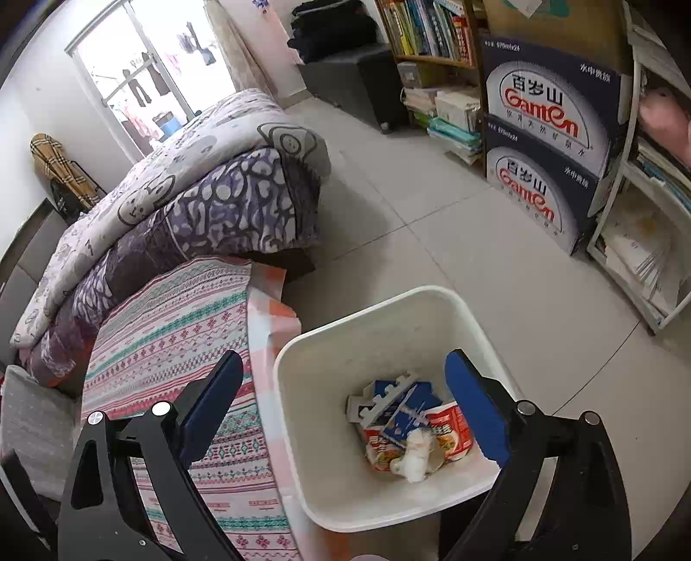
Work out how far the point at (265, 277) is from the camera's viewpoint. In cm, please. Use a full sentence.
Along the camera's viewing axis, the point at (265, 277) is 54.3 cm out.
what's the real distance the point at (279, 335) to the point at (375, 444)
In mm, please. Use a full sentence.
The direct distance between the point at (279, 335) and the point at (375, 444) works out to 252 mm.
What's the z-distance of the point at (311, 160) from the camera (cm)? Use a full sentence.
From the lens, the point at (311, 160) is about 57.3 cm away.
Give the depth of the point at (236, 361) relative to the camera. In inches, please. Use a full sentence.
Seen from the camera, the point at (236, 361) lies at a depth of 4.2 in.
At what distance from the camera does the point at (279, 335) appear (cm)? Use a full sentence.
Relative to the camera, the point at (279, 335) sits at a depth of 32.8 cm.
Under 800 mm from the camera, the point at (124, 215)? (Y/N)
Y
